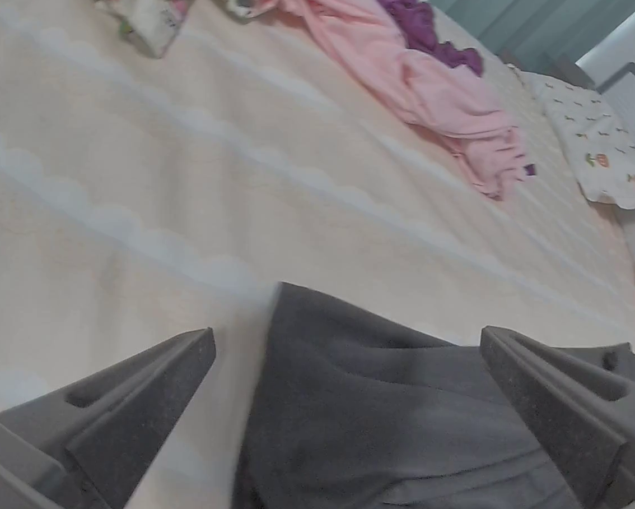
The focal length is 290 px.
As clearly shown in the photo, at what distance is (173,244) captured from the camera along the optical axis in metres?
0.127

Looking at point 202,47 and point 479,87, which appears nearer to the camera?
point 202,47

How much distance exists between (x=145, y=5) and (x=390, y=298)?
243mm

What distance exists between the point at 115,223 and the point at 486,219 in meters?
0.299

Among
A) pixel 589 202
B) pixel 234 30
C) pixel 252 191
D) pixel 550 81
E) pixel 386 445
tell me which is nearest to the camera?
pixel 386 445

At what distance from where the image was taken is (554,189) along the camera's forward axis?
44.1 cm

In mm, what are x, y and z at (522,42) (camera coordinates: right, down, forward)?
(1033, -1025, 986)

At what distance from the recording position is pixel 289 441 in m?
0.114

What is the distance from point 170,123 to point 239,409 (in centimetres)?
14.8

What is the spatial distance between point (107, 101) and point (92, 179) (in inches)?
1.98

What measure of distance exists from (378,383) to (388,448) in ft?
0.103

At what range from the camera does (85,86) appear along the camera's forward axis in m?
0.123

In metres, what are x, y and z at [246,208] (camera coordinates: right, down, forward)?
(-0.038, -0.023, 0.150)

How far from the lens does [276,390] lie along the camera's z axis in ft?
0.400

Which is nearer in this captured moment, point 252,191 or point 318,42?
point 252,191

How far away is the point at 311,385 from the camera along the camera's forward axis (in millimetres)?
125

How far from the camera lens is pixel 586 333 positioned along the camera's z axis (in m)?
0.292

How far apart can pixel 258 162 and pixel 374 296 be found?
0.103m

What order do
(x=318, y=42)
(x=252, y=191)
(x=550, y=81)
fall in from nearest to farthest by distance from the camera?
(x=252, y=191) → (x=318, y=42) → (x=550, y=81)

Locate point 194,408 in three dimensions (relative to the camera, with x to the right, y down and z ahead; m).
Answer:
(-0.049, 0.063, 0.110)

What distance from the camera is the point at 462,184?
0.263 m

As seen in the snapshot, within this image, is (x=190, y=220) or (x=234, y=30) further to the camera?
(x=234, y=30)

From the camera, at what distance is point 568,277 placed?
1.050ft
